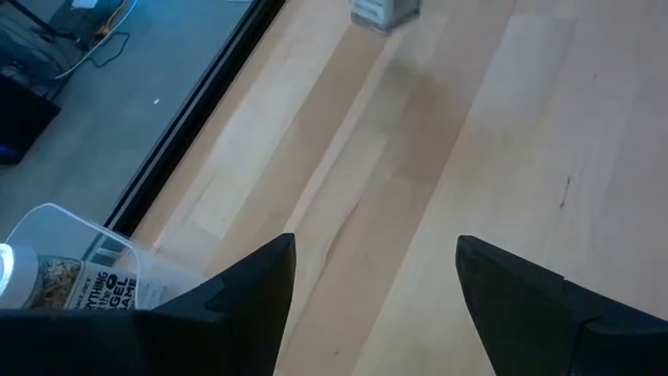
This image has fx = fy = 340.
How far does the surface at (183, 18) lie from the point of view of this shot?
2.19 metres
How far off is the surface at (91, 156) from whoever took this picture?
1.89 metres
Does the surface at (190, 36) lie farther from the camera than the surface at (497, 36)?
yes
